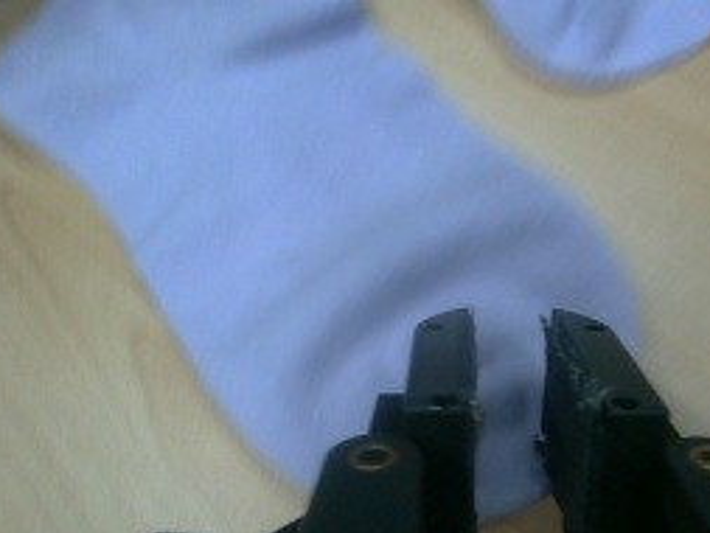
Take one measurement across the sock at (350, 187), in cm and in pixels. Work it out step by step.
Actual size ≈ 8.5 cm
Edge pixels: (194, 357), (440, 91)
Size in pixels = √((440 - 194)² + (357 - 91)²) = 362 px
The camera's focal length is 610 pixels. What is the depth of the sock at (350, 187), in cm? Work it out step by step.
Distance = focal length × actual size / size in pixels = 610 × 8.5 / 362 = 14.3 cm
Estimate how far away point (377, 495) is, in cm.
6.6
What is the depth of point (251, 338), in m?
0.129
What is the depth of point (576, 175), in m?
0.140
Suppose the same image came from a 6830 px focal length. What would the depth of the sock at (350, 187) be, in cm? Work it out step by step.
Distance = focal length × actual size / size in pixels = 6830 × 8.5 / 362 = 160.4 cm
